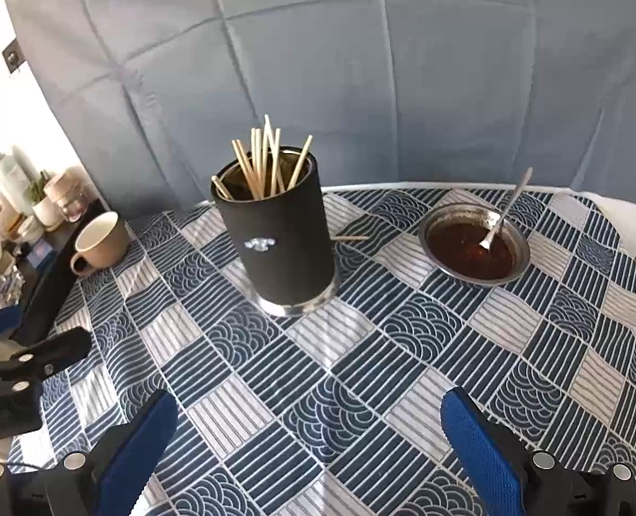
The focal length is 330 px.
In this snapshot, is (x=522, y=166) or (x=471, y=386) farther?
(x=522, y=166)

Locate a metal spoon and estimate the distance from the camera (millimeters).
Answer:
[504, 215], 394 millimeters

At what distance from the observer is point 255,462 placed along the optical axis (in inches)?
10.51

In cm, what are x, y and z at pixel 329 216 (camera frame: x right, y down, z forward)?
(1.8, -6.3, 50.2)

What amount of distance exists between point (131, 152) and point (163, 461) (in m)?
0.497

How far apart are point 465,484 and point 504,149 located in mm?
470

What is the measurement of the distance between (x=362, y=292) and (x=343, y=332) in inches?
2.38

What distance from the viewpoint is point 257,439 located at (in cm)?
28.5

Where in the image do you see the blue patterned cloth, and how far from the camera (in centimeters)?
(359, 426), 28.3 centimeters

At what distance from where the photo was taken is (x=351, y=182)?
53.6cm

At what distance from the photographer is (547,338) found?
309 millimetres

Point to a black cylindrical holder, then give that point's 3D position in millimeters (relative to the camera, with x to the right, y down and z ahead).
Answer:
(277, 244), at (-38, -13, 314)

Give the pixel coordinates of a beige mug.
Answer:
(100, 241)

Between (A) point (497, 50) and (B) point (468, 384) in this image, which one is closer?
(B) point (468, 384)

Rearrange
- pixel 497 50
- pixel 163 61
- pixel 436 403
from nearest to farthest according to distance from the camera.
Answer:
pixel 436 403
pixel 497 50
pixel 163 61

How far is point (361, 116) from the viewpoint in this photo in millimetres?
442

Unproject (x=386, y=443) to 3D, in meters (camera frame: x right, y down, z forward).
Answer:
(0.066, 0.171, 0.266)

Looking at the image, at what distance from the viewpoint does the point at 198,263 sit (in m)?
0.478

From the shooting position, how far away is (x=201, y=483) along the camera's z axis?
25.4cm

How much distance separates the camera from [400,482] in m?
0.237

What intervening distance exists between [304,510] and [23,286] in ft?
1.975
